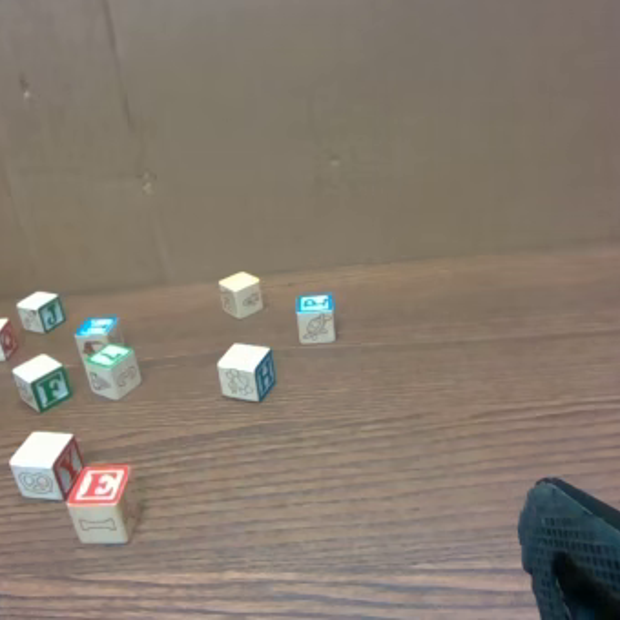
Question: If a hand at the photo's centre retreats from the green-faced cube at <39, 374>, does it go right or left?
Answer: right

Question: To slide the green-faced cube at <39, 374> away from the centre of the photo, which side of it should I push, left or right?
Answer: right

